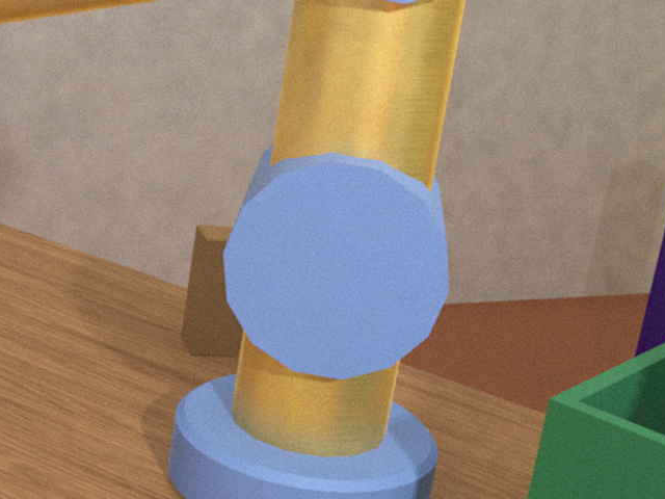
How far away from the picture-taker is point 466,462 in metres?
0.78

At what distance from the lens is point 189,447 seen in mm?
672

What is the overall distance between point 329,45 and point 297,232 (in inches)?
3.20

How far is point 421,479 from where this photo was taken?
0.68m

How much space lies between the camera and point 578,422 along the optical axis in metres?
0.55

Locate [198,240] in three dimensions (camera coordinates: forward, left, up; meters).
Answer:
(0.854, 0.079, 0.005)

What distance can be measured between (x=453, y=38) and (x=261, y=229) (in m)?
0.12

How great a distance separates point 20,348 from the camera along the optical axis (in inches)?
32.52

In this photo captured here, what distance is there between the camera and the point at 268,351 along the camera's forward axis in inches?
25.19

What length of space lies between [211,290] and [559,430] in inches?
13.33

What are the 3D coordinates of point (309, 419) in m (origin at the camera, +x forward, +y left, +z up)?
(0.666, 0.011, -0.078)

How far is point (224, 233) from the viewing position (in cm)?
85.2

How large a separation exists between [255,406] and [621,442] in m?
0.20

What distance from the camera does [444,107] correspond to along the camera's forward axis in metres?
0.65

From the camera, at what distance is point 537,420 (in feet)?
2.79

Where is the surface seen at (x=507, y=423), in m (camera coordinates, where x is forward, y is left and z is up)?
(0.838, -0.101, -0.101)

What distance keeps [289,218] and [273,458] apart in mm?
116
